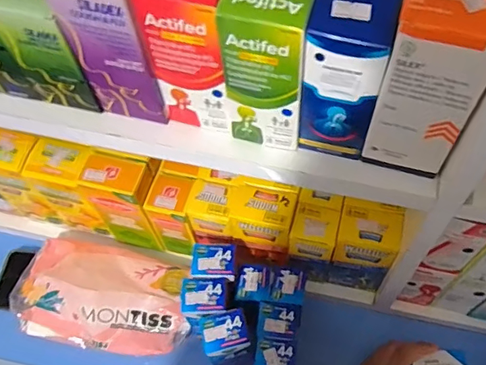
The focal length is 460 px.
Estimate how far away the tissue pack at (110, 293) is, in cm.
53.4
